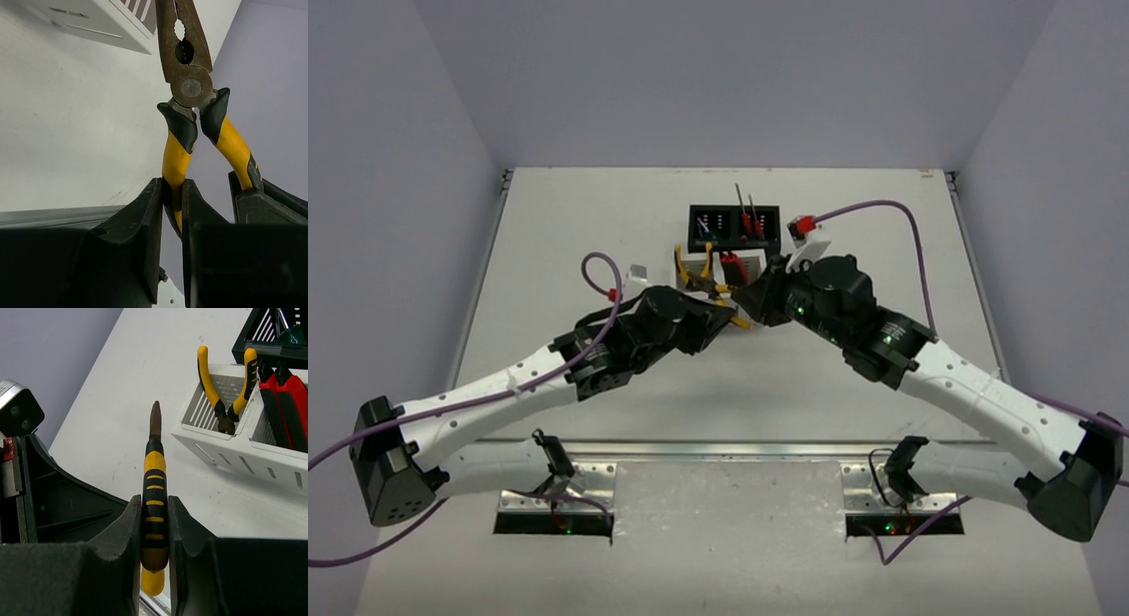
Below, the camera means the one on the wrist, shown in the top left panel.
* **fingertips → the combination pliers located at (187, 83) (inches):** 2.4
